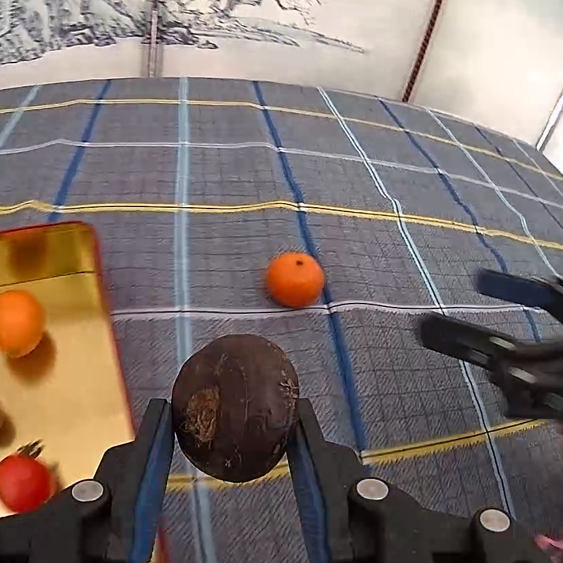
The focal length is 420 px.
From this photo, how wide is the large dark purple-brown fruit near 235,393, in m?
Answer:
approximately 0.03 meters
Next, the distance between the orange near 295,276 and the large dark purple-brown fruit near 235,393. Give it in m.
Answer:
approximately 0.18 meters
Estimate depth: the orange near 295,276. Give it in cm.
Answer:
approximately 27 centimeters
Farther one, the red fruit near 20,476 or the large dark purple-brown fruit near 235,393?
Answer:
the red fruit
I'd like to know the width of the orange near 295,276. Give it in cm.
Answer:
approximately 4 centimeters
